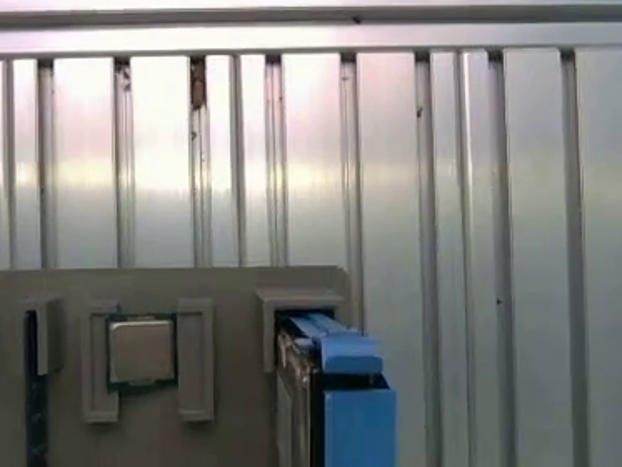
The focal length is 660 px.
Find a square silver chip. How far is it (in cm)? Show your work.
Location: (140, 352)
Edges: (141, 319), (141, 386)
Apparent span = 386 - 319 = 67 px
Real span ≈ 3.3 cm
Distance = focal length * real span / apparent span = 660 * 3.3 / 67 = 32.5 cm
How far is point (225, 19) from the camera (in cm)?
35.8
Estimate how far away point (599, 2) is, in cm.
35.4
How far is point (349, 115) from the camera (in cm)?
35.9
